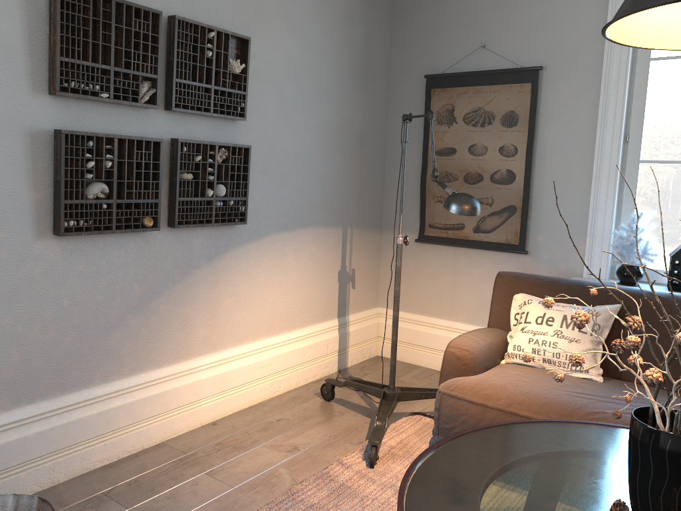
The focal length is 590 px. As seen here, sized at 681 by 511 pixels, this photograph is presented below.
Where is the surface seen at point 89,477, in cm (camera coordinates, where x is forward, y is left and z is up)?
(250, 106, -95)

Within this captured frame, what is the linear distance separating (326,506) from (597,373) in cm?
136

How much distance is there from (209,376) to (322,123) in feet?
5.42

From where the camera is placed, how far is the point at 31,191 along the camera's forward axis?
226 cm

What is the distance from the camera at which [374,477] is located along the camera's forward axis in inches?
100

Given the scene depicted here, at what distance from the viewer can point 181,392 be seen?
2914 millimetres

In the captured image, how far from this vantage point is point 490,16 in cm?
372

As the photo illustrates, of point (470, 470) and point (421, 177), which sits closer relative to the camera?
point (470, 470)

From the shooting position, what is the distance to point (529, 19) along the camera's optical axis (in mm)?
3582

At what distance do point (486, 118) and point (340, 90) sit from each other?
0.95 m

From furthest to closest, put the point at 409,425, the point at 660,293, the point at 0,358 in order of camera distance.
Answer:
the point at 409,425
the point at 660,293
the point at 0,358

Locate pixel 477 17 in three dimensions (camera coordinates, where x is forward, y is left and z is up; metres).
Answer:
(3.77, -0.88, 1.50)

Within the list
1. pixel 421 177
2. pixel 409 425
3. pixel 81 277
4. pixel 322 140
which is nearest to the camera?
pixel 81 277

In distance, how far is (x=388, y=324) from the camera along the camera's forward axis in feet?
14.1

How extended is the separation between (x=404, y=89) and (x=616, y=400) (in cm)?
254

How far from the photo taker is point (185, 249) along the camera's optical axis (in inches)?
114

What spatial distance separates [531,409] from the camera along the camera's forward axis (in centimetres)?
242

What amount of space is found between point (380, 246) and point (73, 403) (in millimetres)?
2429

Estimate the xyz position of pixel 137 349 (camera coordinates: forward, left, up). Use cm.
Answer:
(273, 94, -45)

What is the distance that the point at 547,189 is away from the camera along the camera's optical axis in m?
3.60

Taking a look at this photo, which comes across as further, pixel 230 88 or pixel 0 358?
pixel 230 88

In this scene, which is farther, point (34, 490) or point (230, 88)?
point (230, 88)

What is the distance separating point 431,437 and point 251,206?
1526 mm
